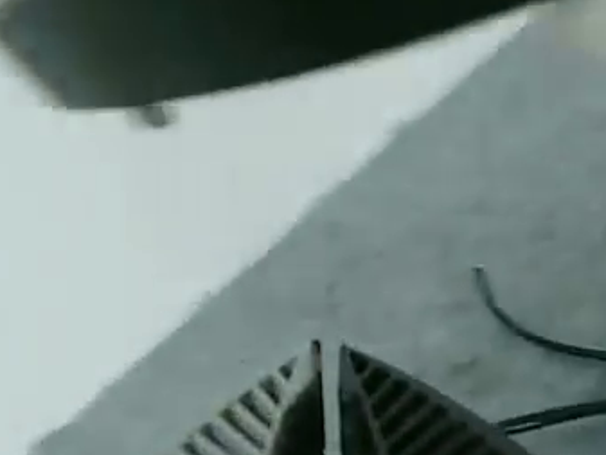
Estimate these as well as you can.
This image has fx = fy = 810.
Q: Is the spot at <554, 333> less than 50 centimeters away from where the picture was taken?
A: Yes
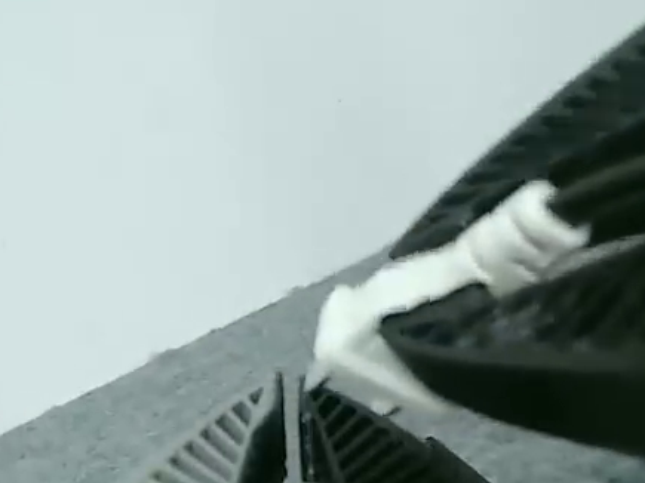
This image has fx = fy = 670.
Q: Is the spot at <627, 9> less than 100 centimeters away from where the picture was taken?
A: Yes
